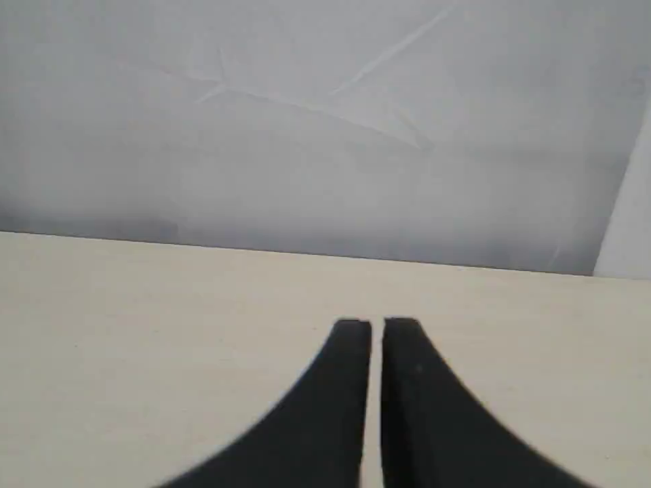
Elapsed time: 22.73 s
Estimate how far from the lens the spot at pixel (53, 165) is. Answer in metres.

0.738 metres or so.

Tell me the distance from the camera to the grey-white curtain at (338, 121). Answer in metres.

Roughly 0.688 metres.

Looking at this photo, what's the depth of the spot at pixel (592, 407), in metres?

I'd say 0.467 metres.

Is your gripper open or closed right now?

Closed, or very nearly so.

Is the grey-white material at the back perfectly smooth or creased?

It is creased, with a few visible wrinkles.

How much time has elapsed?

22.73 s

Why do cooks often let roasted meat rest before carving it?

Resting helps the meat hold on to its juices when it is cut.

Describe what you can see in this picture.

Two dark gripper fingers reach over a plain, pale tan surface, with a creased grey-white sheet of material behind it.

